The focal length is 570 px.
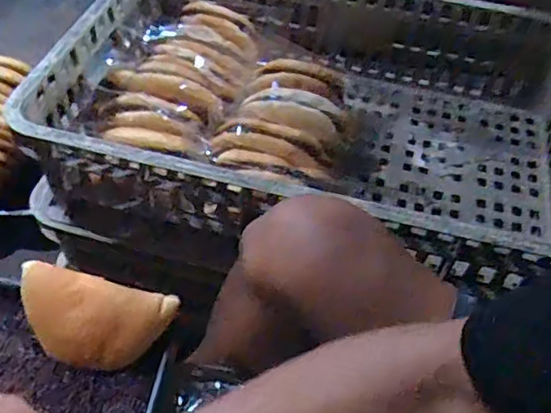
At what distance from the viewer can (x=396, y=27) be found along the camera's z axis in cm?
82.9

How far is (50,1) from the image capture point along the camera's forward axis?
5.275 feet

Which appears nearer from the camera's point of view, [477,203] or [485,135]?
[477,203]

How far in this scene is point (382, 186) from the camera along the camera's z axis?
71.8 cm

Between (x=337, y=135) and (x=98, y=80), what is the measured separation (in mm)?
290

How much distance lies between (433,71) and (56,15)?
1210mm

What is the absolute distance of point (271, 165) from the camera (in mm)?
622

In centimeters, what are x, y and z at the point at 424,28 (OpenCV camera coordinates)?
(20.7, -24.6, 82.1)

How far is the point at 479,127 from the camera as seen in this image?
0.834 metres

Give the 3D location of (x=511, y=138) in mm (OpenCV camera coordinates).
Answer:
(329, -93, 816)

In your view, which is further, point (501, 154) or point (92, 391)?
point (501, 154)

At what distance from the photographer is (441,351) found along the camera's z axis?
29.5 cm

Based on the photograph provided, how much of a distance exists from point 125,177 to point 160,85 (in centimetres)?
17.9

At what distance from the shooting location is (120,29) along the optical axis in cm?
73.8

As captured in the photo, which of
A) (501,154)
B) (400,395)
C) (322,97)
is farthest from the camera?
(501,154)

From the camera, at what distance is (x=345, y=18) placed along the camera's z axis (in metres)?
0.834

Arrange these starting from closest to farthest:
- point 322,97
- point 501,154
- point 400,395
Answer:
point 400,395 < point 322,97 < point 501,154

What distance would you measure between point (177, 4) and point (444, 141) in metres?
0.420

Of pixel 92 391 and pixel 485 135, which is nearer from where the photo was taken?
pixel 92 391

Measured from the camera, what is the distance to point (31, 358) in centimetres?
48.7

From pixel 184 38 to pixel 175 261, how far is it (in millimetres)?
317

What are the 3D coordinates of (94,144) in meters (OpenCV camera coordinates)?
(-0.168, -0.057, 0.526)

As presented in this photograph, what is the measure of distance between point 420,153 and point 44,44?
1.349m
